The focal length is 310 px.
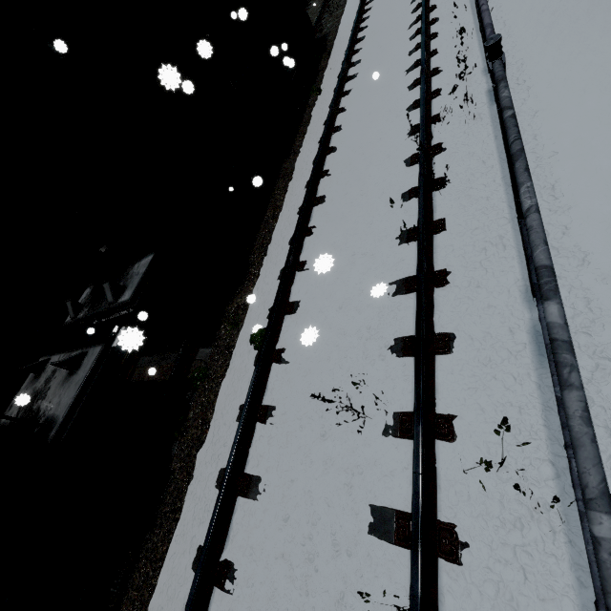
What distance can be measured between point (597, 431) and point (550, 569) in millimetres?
911

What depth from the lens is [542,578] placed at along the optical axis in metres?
1.83

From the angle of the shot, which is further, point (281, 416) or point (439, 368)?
point (281, 416)

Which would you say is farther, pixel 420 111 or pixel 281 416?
pixel 420 111

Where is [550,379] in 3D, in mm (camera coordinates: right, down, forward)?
(1850, 559, 2309)

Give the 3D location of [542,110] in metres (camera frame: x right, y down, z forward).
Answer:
(2.93, -2.42, 3.78)

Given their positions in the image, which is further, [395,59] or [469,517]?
[395,59]

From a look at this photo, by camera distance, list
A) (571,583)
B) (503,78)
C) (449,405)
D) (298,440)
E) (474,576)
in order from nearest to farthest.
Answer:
(503,78) < (571,583) < (474,576) < (449,405) < (298,440)

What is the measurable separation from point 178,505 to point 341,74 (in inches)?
380

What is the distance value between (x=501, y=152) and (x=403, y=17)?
6945mm

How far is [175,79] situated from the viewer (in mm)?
1764

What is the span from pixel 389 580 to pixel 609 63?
5.86m

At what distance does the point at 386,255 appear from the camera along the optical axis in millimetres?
3943

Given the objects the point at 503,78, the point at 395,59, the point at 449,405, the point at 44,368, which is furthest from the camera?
the point at 395,59

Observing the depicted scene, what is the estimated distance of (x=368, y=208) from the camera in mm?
4656

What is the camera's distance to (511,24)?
5141 mm

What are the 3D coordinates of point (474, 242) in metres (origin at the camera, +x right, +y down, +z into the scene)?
(1.80, -0.68, 3.27)

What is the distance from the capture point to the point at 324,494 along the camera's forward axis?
2846mm

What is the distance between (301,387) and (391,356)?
116 cm

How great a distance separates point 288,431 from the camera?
343cm

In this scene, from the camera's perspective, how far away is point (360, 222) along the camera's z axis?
458 cm

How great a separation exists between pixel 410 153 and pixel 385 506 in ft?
15.3

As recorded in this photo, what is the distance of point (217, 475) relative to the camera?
3736 mm
